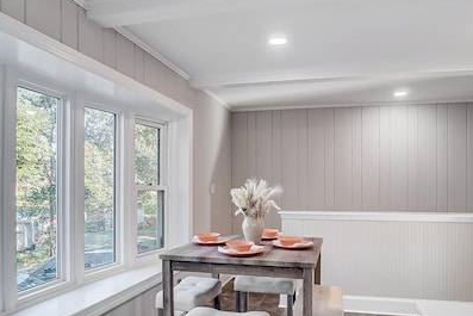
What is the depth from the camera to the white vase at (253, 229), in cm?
227.7
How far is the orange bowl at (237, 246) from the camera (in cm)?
206.1
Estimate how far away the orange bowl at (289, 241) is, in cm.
228.2
